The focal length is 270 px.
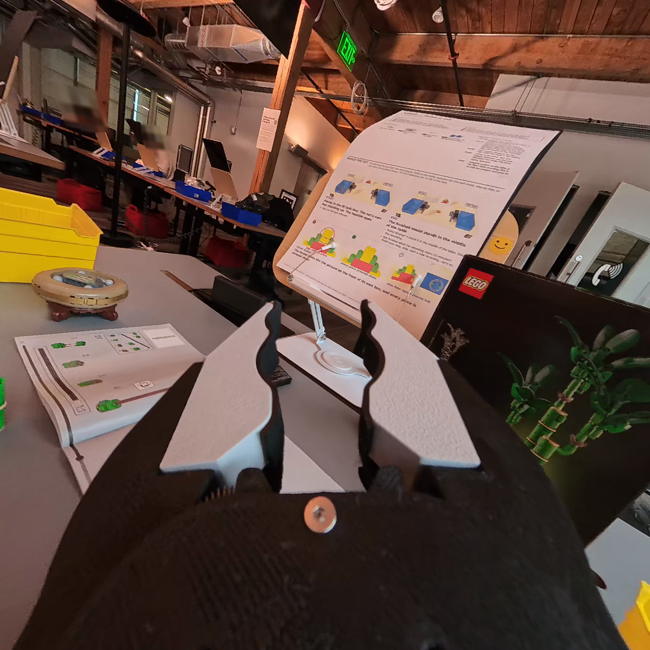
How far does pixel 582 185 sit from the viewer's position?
10.888 feet

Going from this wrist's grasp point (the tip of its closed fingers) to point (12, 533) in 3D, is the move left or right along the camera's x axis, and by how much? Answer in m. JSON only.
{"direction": "left", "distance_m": 0.197}

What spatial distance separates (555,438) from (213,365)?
263 mm

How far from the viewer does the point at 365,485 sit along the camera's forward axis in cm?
29.9

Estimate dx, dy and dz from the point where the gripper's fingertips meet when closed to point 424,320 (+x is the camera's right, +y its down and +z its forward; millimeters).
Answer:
(136, 7, 215)

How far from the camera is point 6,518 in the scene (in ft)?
0.586

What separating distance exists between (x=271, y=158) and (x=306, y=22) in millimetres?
1354

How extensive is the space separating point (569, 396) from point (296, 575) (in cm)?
25.6

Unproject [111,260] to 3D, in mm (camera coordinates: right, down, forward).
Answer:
(-491, -148, 626)

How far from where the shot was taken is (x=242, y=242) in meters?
3.827

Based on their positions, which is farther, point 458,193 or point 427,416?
point 458,193

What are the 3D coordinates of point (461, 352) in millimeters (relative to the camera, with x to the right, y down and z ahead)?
(138, 27, 275)

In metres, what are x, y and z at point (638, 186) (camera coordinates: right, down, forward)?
(3.568, -1.579, 3.106)

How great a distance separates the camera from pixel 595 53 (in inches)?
106.36

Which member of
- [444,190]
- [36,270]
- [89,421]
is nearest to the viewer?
[89,421]

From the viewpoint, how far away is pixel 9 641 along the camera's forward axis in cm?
13.8

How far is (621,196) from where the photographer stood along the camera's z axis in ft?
9.619

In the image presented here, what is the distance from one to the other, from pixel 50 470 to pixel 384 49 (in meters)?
5.326

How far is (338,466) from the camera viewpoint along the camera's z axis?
1.021ft

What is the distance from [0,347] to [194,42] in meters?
6.042

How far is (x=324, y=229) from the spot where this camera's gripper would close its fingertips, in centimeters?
35.3

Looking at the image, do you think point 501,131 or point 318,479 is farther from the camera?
point 501,131

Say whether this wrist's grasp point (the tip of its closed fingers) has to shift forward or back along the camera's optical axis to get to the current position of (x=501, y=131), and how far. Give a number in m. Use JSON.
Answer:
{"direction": "forward", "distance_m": 0.287}

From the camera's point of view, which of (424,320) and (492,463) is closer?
(492,463)

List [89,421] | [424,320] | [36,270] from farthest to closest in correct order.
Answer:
1. [36,270]
2. [424,320]
3. [89,421]

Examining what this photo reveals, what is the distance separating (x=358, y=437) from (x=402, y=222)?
12.59 inches

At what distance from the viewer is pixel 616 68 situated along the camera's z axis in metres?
2.649
